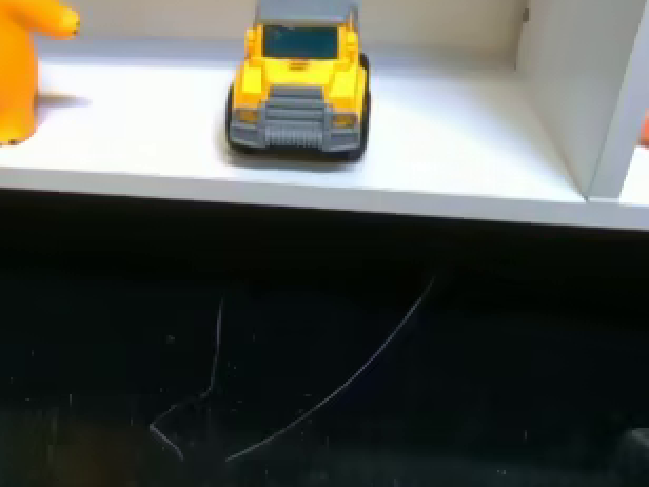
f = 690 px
> what is distance of the black table located at [220, 359] to the camera
Round it.
33 centimeters
> If I drew a straight line from the point at [91, 182] to the black table located at [220, 359], how long would it be? Round it.
10 centimeters
> How far does the point at [435, 131] lie from the point of view of this shot? Round it.
35 centimeters
> Camera-to-point at [184, 481] range? Round it.
27 centimeters
